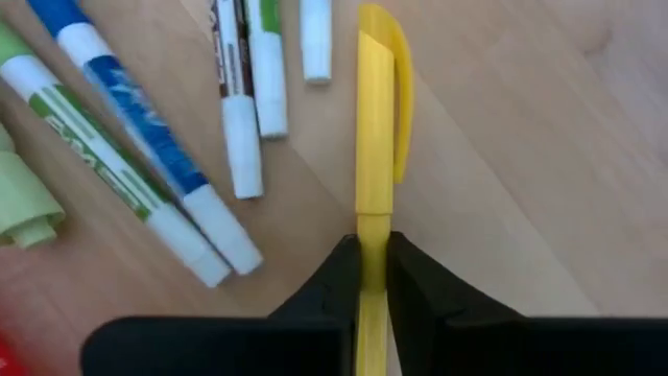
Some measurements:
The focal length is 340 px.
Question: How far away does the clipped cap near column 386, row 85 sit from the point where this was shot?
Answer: approx. 90mm

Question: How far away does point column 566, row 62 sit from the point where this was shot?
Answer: approx. 100mm

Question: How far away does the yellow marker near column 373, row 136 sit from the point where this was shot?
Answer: approx. 91mm

